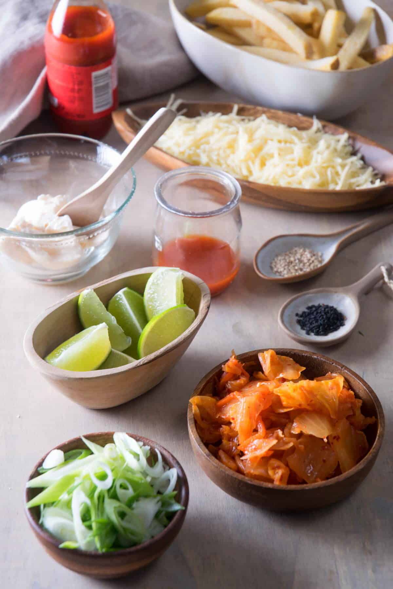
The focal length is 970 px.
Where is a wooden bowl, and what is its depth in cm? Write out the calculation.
Position in the image: (293, 491)
Opposite edges: (208, 477), (382, 410)
Span in pixels = sqrt((382 - 208)^2 + (477 - 410)^2) = 186 px
Real span ≈ 12.1 cm
Distance = focal length * real span / span in pixels = 970 * 12.1 / 186 = 63.1 cm
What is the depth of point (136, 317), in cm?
73.2
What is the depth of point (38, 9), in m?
1.058
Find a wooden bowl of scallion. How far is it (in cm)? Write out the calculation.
Position in the image: (106, 502)
Opposite edges: (26, 514), (187, 490)
Span in pixels = sqrt((187 - 26)^2 + (514 - 490)^2) = 163 px
Real span ≈ 10.0 cm
Distance = focal length * real span / span in pixels = 970 * 10.0 / 163 = 59.5 cm
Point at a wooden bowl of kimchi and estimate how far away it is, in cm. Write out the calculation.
Position in the image: (293, 441)
Opposite edges: (189, 422), (382, 438)
Span in pixels = sqrt((382 - 189)^2 + (438 - 422)^2) = 194 px
Real span ≈ 12.9 cm
Distance = focal length * real span / span in pixels = 970 * 12.9 / 194 = 64.5 cm
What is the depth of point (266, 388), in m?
0.665
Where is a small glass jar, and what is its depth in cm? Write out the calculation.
Position in the image: (198, 225)
Opposite edges: (189, 166), (213, 295)
Span in pixels = sqrt((213 - 189)^2 + (295 - 166)^2) = 131 px
Real span ≈ 11.1 cm
Distance = focal length * real span / span in pixels = 970 * 11.1 / 131 = 82.2 cm
